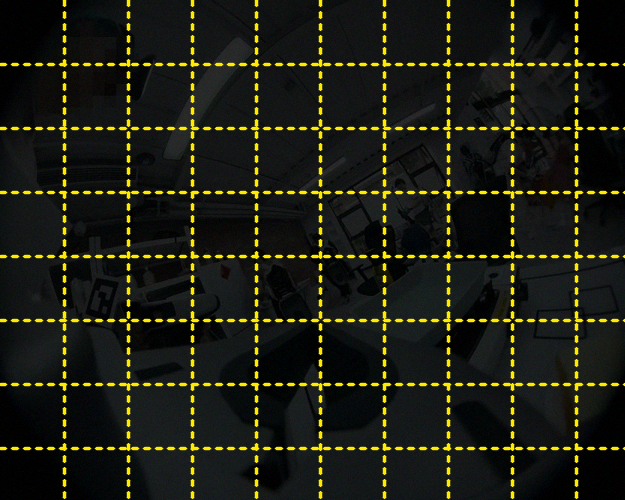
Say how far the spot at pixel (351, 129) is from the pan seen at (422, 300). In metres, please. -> About 2.9 metres.
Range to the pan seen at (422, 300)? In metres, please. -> About 0.2 metres.
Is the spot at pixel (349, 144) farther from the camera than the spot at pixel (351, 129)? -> Yes.
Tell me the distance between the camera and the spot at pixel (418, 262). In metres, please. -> About 1.4 metres.
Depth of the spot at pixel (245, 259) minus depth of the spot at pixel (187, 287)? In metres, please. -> About 1.0 metres.
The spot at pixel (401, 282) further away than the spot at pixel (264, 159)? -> No.
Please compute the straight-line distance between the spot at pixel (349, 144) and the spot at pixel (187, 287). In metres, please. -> About 3.8 metres.
